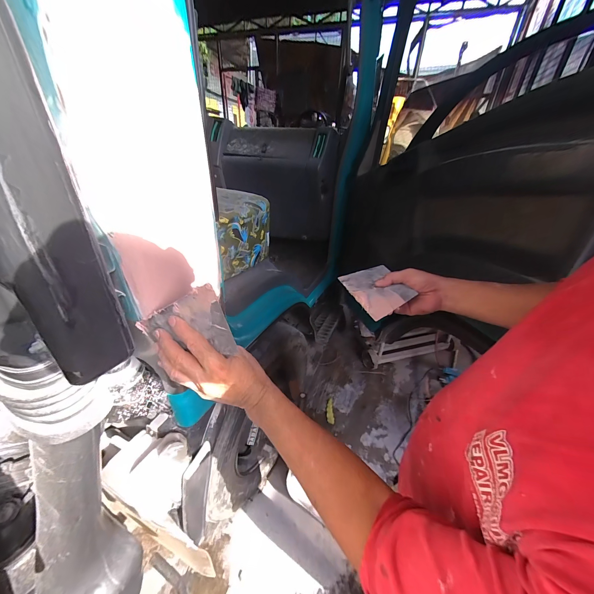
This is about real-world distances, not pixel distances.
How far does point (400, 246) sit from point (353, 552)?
94.7 centimetres

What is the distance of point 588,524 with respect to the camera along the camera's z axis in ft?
0.436

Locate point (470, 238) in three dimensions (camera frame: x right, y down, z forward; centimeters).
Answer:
(47.5, -16.1, 71.4)

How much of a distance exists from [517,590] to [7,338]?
512 mm

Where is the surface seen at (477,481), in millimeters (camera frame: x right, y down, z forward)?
(162, 166, 233)

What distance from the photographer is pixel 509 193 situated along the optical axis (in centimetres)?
61.2

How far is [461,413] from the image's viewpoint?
31.6 cm

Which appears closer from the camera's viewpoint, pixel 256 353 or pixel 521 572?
pixel 521 572

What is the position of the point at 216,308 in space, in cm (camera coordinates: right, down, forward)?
(-10.0, 1.5, 32.6)

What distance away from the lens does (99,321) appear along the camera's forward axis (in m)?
0.302

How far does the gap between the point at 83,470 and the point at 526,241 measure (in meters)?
1.014

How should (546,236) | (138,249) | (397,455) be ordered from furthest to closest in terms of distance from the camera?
(397,455)
(546,236)
(138,249)

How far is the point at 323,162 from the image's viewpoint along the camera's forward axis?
126.6 centimetres

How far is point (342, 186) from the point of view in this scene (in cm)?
134.8

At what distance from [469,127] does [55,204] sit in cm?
95.5

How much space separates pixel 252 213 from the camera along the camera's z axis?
87.8cm

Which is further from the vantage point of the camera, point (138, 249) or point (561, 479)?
point (138, 249)

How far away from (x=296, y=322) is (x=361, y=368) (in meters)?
0.758

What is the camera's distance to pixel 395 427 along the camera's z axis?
150.3 cm

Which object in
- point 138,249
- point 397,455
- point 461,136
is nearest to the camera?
point 138,249

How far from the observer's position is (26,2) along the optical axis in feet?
0.722

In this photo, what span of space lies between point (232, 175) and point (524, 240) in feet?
4.226

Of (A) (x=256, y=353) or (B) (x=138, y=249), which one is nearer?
(B) (x=138, y=249)
